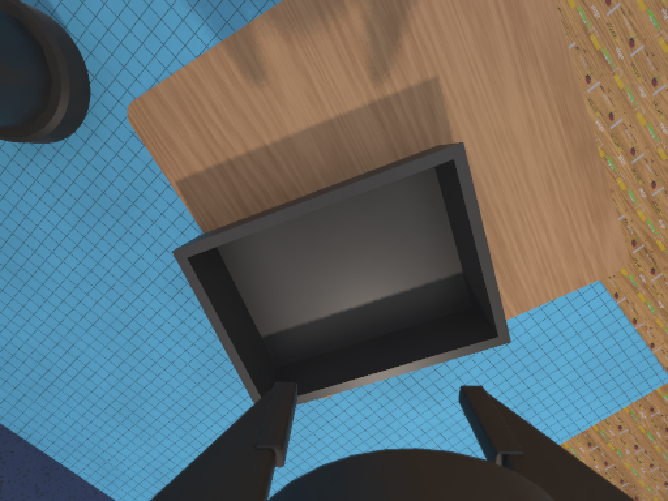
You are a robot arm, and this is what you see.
1. Need the farther of the tray at (x=352, y=279) and the spot at (x=119, y=403) from the camera.
the spot at (x=119, y=403)
2. Which object, the spot at (x=295, y=450) or the spot at (x=449, y=315), has more distance to the camera?
the spot at (x=295, y=450)
3. Say which is nearer to the lens: the spot at (x=315, y=137) or the spot at (x=218, y=433).
the spot at (x=315, y=137)
4. What's the depth to the spot at (x=154, y=347)?
28.2 centimeters
5. Guess how far the spot at (x=349, y=311) is from the lens.
26.4 centimeters
6. how far apart the tray at (x=352, y=279) and the spot at (x=119, y=403)
26.2 centimeters
7. Work out how far the spot at (x=218, y=433) is from the spot at (x=349, y=311).
19.0 centimeters
